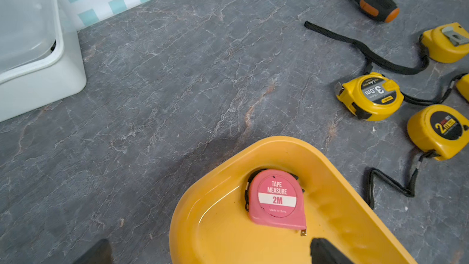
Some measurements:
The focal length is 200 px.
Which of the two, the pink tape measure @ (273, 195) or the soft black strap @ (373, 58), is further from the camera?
soft black strap
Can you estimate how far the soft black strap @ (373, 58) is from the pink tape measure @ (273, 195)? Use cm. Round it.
26
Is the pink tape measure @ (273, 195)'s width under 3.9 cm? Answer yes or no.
no
